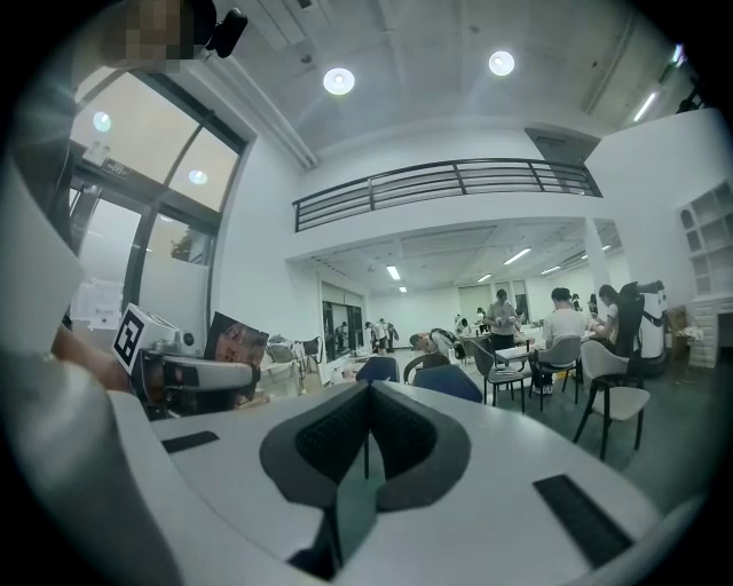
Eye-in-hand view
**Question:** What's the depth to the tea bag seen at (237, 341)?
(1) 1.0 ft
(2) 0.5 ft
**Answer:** 2

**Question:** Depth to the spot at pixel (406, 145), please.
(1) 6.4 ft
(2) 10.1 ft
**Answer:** 2

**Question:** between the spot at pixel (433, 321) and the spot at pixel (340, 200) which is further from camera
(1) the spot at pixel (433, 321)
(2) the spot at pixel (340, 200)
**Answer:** 1

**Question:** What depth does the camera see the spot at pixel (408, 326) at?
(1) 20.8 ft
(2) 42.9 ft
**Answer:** 1

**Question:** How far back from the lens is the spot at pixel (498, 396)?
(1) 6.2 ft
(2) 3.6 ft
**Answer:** 1

